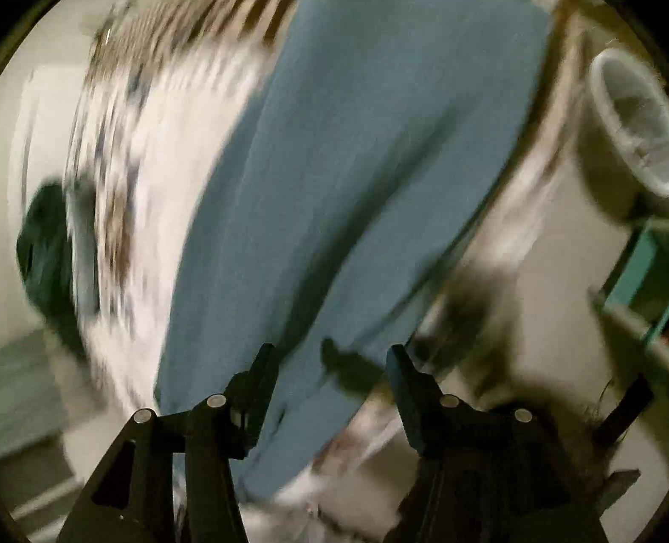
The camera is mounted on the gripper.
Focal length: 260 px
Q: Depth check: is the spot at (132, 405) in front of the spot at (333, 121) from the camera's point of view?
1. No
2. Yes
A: 1
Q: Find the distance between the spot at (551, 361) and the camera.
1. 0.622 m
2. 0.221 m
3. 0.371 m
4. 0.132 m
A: 4
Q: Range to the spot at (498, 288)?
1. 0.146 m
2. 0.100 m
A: 1
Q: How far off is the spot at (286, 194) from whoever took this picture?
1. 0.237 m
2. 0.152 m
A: 2
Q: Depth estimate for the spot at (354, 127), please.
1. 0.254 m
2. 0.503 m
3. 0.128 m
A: 3
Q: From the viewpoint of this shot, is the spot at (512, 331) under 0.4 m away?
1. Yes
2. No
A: 1
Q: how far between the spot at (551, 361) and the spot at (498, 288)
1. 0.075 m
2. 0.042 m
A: 1
